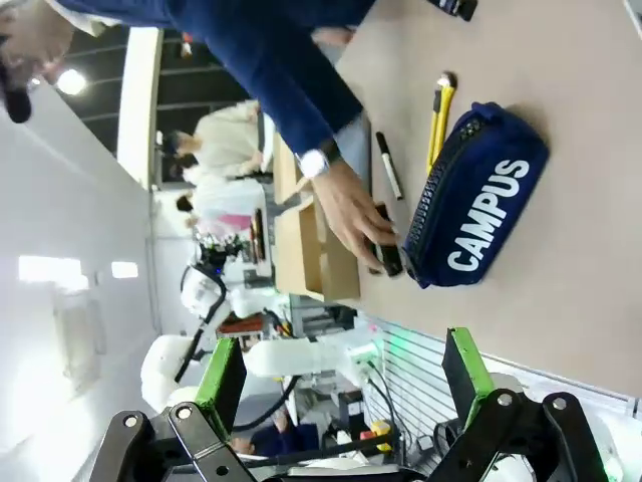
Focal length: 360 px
Input: Camera-to-point 475,208 range (meters)? Format: JSON
Output: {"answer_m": 0.35}
Input: depth from camera for point 91,144
In meters, please. Format: JSON
Output: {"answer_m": 3.48}
Input: Point 508,202: more than 0.2m from the lens or not? Format: JSON
Output: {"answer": true}
Input: What is the direct line distance between point 475,208 and point 94,164 (meters)? Format: JSON
Output: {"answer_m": 4.29}
